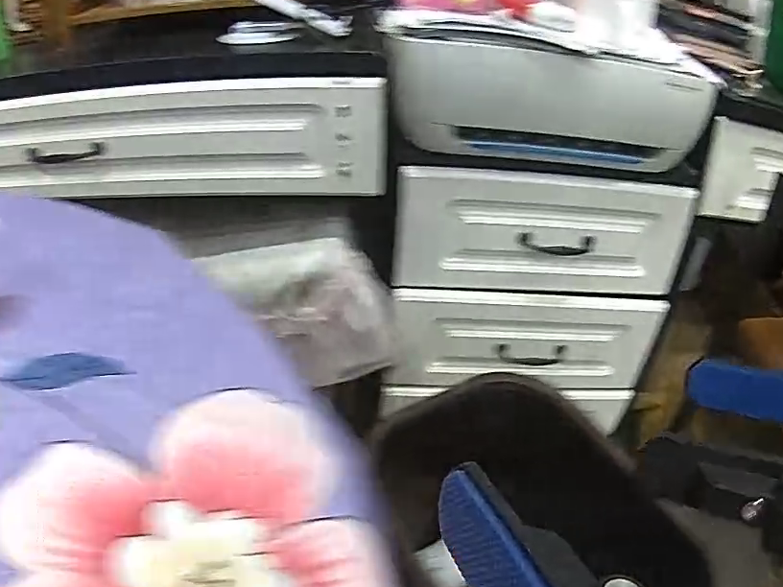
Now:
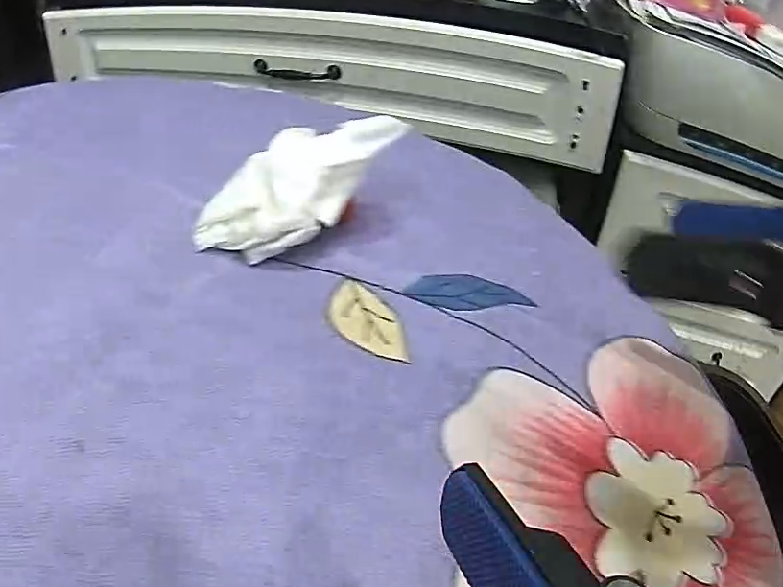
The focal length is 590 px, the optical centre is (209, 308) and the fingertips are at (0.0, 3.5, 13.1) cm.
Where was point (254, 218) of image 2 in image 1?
out of view
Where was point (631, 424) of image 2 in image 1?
[191, 485]
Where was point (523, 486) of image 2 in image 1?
[49, 553]
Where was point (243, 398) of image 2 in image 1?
out of view
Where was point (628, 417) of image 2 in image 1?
[188, 479]
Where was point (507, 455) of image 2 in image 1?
[40, 523]
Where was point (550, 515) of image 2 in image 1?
[70, 580]
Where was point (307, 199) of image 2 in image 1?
out of view
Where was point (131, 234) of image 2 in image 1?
out of view
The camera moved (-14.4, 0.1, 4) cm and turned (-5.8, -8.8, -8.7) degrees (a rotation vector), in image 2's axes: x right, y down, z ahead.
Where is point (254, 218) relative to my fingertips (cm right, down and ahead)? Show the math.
Same point in image 1: out of view, so can't triangulate
Estimated depth ≈ 25.9 cm
Right of the camera = (x − centre x) × depth / focal length = (254 − 209) × 25.9 / 590 = 2.0 cm
Down from the camera = (y − centre y) × depth / focal length = (218 − 308) × 25.9 / 590 = -4.0 cm
From the fingertips = (right, down, depth) − fingertips = (2.0, -4.0, 25.9) − (0.0, 3.5, 13.1) = (2.0, -7.5, 12.8) cm
Between the fingers? no
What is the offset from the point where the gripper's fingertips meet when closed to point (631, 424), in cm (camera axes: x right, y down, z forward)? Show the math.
Same point in image 1: (191, 485)
Lens distortion: too large to triangulate
Estimated depth ≈ 18.2 cm
Right of the camera ≈ 16.3 cm
Down from the camera ≈ 4.5 cm
From the fingertips = (right, down, depth) − fingertips = (16.3, 4.5, 18.2) − (0.0, 3.5, 13.1) = (16.3, 1.0, 5.1) cm
Between the fingers? no
